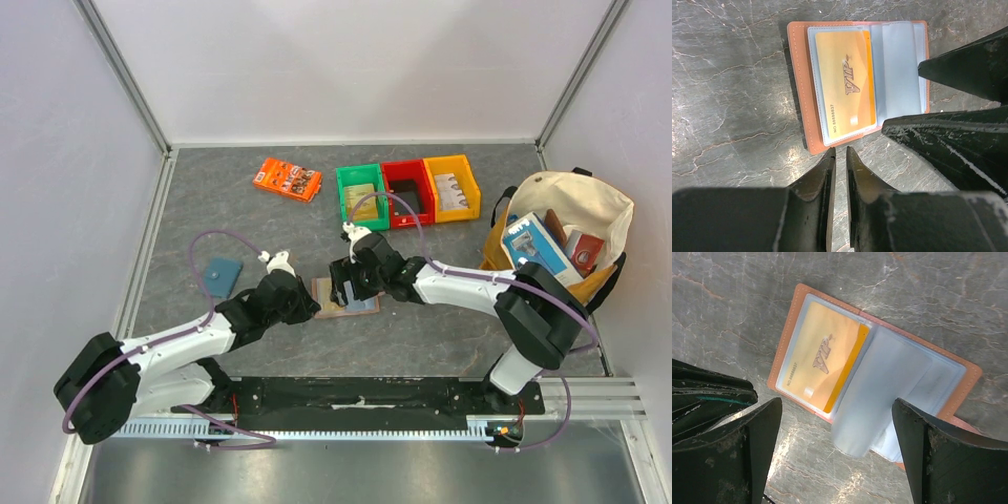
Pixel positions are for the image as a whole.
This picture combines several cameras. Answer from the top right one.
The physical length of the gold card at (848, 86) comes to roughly 8.6 centimetres.
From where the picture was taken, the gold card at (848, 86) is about 17.7 centimetres away.
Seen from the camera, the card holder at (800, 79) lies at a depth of 15.8 centimetres.
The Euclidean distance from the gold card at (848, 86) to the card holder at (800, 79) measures 4.2 centimetres.
